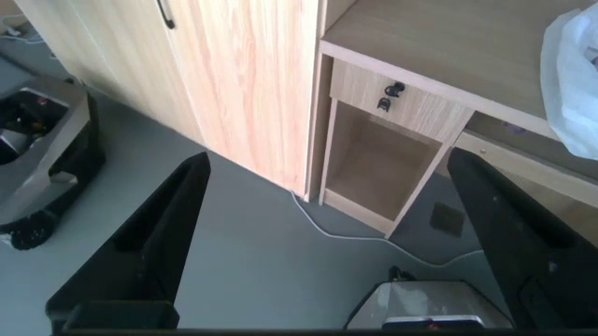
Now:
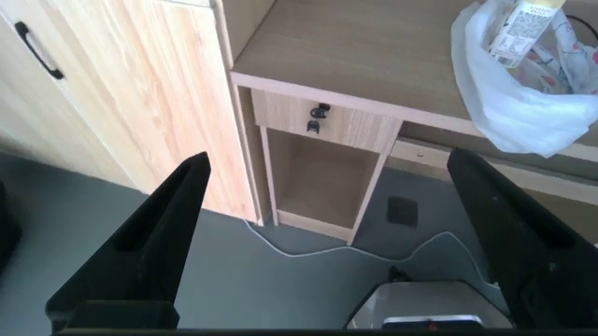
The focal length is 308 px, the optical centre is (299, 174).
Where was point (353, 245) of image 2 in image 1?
[390, 240]
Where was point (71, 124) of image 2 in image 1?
[166, 72]
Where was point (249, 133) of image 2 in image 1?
[321, 103]
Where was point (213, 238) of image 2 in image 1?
[260, 202]
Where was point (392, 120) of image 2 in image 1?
[464, 109]
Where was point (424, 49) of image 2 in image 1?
[511, 48]
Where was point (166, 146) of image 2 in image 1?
[242, 105]
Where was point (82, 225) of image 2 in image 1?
[152, 166]
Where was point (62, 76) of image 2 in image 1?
[174, 26]
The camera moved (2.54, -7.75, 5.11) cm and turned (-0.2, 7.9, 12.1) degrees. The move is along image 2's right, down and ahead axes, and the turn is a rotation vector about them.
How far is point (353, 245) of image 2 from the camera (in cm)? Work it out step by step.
In image 1: (390, 240)
Lens distortion: small
Without the rotation = (390, 240) rotated by (0.2, -7.9, -12.1) degrees = (357, 221)
Disparity in y = 221 - 245 = -24 px
Pixels from centre = 221 - 174 = 47 px
Depth = (focal length × move down - pixels from centre × move ahead) / disparity = (308 × (-7.75) - 47 × 5.11) / (-24) = (-2387 - 240.17) / (-24) = -2627.17 / (-24) = 109.5 cm
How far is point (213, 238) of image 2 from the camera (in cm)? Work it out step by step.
In image 1: (260, 202)
Lens distortion: small
Without the rotation = (260, 202) rotated by (0.2, -7.9, -12.1) degrees = (223, 214)
Disparity in y = 214 - 238 = -24 px
Pixels from centre = 214 - 174 = 40 px
Depth = (focal length × move down - pixels from centre × move ahead) / disparity = (308 × (-7.75) - 40 × 5.11) / (-24) = (-2387 - 204.4) / (-24) = -2591.4 / (-24) = 108.0 cm
